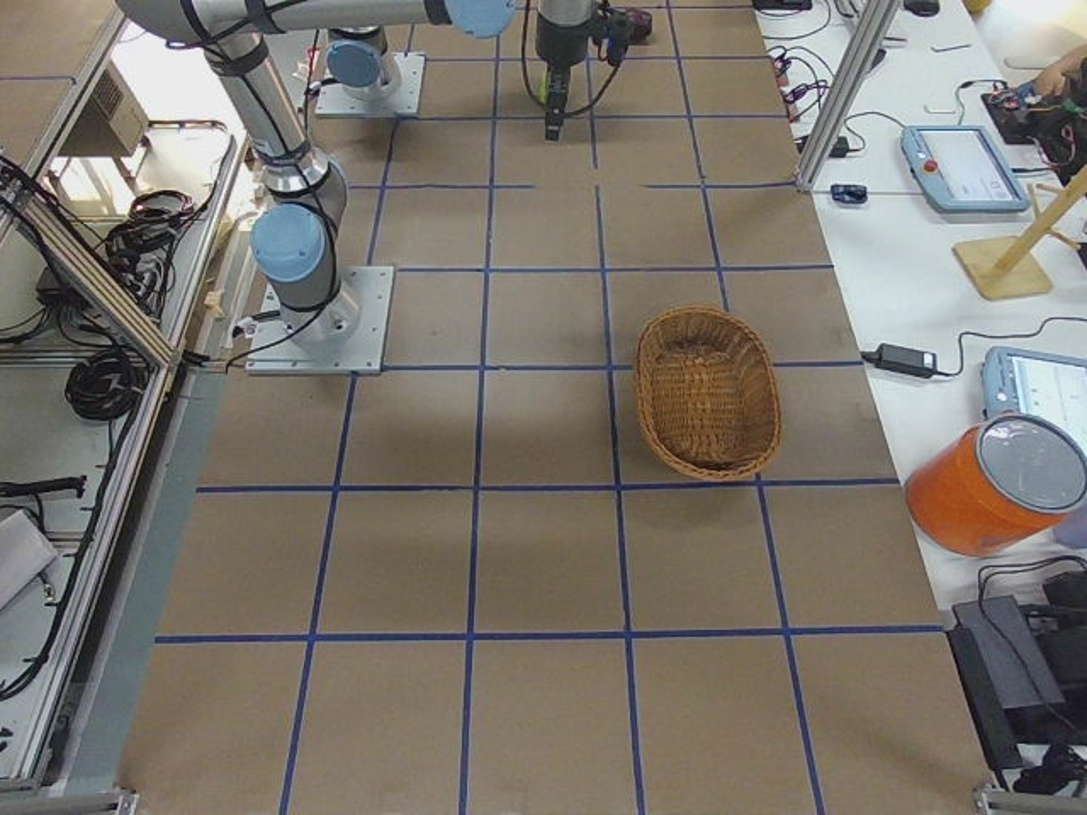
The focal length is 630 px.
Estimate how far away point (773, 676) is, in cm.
91.4
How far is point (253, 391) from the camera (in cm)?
115.6
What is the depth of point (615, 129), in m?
1.513
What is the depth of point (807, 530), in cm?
102.5
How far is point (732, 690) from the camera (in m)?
0.907
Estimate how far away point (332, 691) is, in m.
0.910
